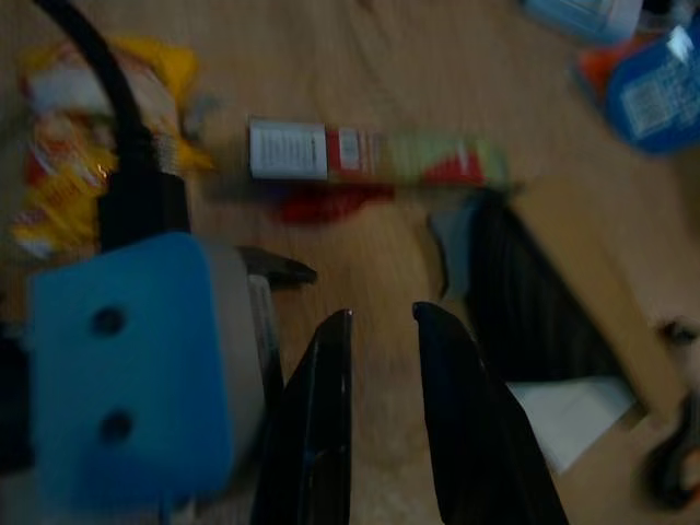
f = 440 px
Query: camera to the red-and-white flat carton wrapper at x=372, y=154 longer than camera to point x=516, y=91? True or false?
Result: False.
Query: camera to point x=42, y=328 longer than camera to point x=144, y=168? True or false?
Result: False.
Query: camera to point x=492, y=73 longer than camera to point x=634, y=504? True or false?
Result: True.
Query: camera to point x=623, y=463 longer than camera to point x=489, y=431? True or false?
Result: True.
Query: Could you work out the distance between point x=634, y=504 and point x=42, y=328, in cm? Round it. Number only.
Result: 26
